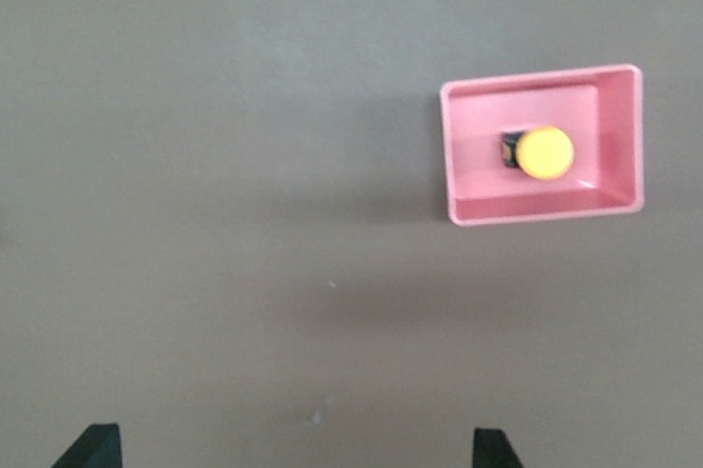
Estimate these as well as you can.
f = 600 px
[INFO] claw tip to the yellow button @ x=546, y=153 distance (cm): 33.4
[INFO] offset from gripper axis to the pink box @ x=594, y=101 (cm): 22.7 right / 12.5 up
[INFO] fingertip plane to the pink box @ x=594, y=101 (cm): 35.4
